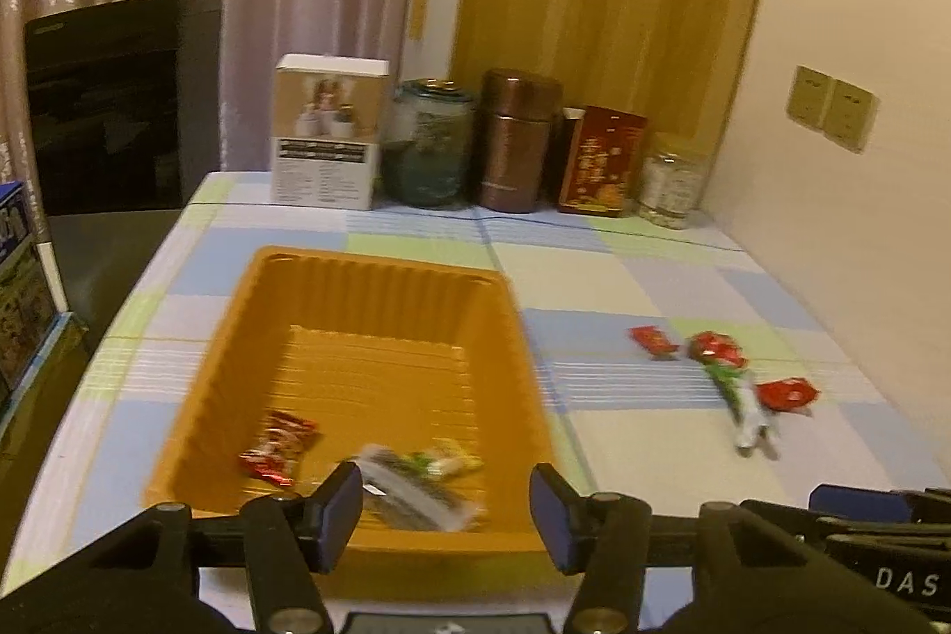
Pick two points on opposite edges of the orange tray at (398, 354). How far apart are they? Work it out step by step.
True size ≈ 21.0 cm
Edges: (194, 384), (546, 424)
Size in the image = √((546 − 194)² + (424 − 384)²) = 354 px
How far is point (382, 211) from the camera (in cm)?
66.1
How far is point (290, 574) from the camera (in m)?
0.072
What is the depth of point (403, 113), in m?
0.627
